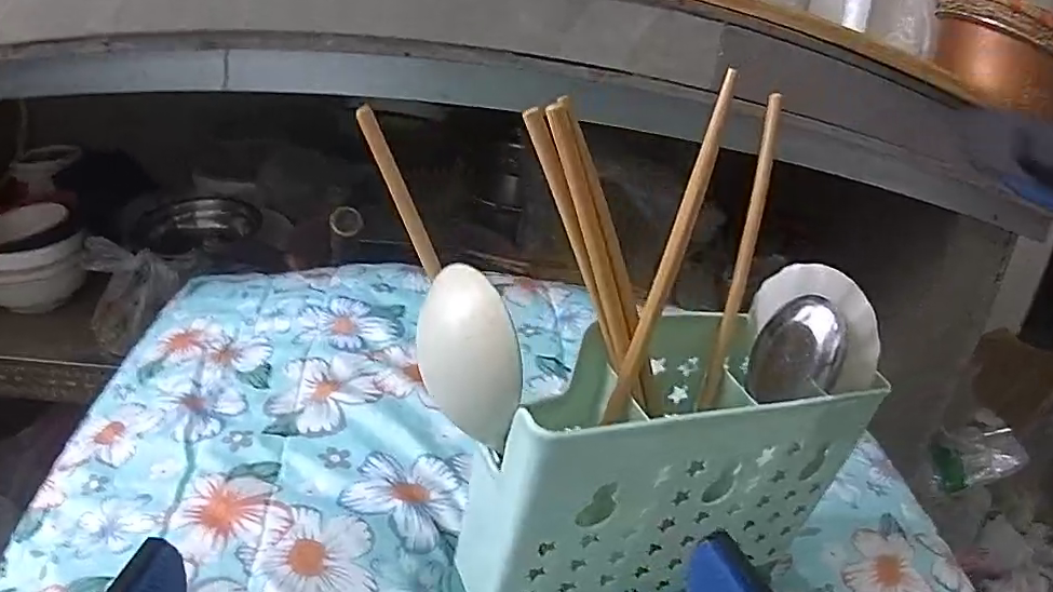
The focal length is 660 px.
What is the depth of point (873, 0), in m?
0.658
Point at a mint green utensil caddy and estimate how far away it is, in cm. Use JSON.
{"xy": [661, 499], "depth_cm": 24.5}
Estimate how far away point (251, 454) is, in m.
0.364
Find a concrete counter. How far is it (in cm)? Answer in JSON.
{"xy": [240, 24], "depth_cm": 42.2}
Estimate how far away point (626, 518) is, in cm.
24.5
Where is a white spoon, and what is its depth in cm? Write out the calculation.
Position in the image: (469, 353)
Opposite edges: (446, 266), (492, 450)
Span in the image = √((492 − 446)² + (450 − 266)²) = 190 px
True span ≈ 6.8 cm
Distance from the camera = focal length × true span ÷ span in the image = 660 × 6.8 ÷ 190 = 23.6 cm
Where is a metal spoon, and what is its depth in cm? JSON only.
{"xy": [796, 348], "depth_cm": 25.5}
